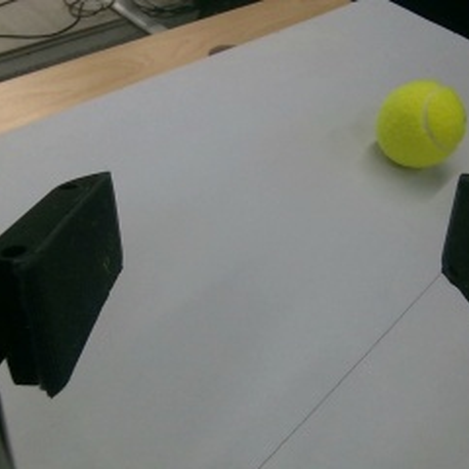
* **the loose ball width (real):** 0.06 m.
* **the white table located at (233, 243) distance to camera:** 0.28 m.
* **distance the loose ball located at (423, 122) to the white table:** 0.16 m.
